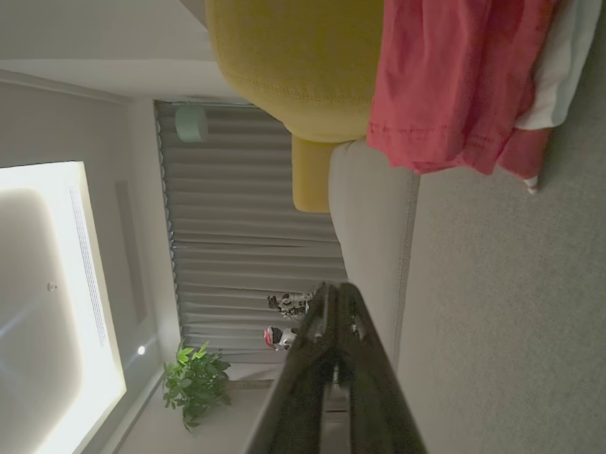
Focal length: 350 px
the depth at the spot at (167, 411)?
approx. 3445 mm
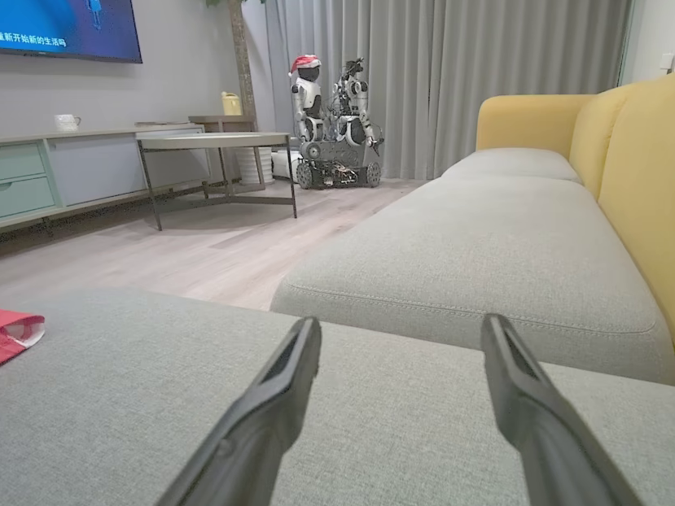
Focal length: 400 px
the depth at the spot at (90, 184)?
approx. 2271 mm
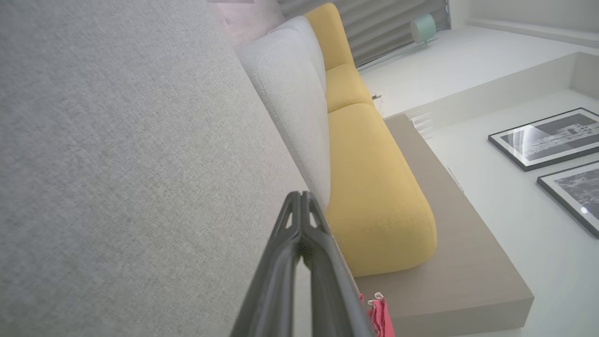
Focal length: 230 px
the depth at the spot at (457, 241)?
approx. 919 mm
